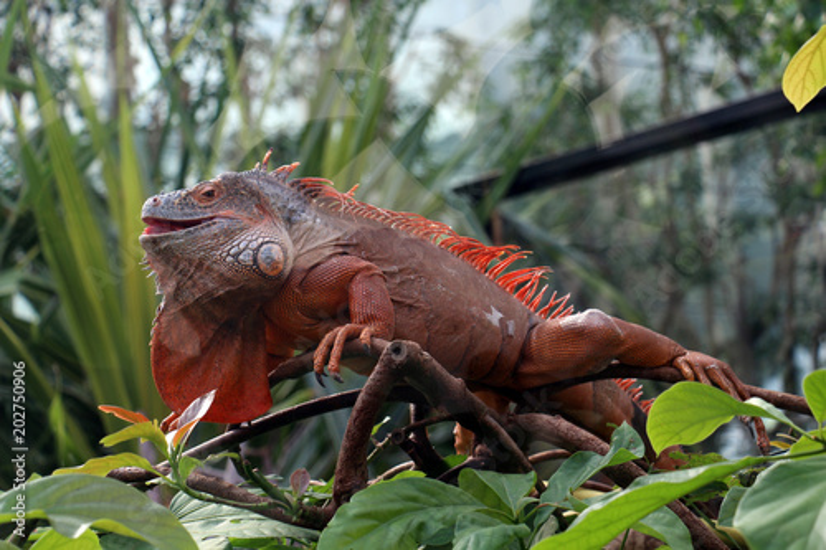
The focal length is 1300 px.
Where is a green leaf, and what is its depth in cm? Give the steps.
Position in the image: (699, 413)
Edge pixels: (648, 420), (777, 408)
Apparent span = √((777 − 648)² + (420 − 408)²) = 130 px
Actual span ≈ 7.5 cm
Depth = focal length × actual span / apparent span = 1300 × 7.5 / 130 = 75.0 cm
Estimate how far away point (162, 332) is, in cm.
104.7
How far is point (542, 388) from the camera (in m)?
1.093
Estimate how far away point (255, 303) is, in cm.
105.4
